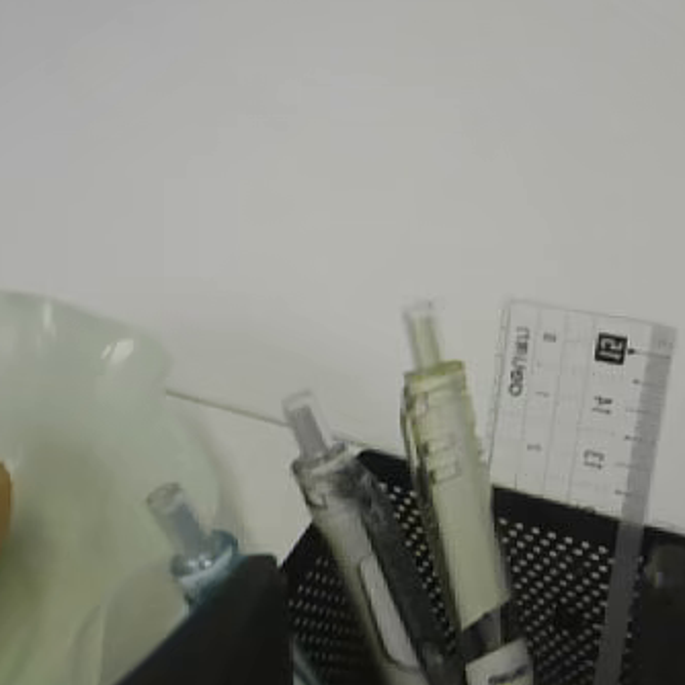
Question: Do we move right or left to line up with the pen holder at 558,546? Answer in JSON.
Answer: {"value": "right"}

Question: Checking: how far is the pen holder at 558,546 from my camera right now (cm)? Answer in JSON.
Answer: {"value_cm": 19.1}

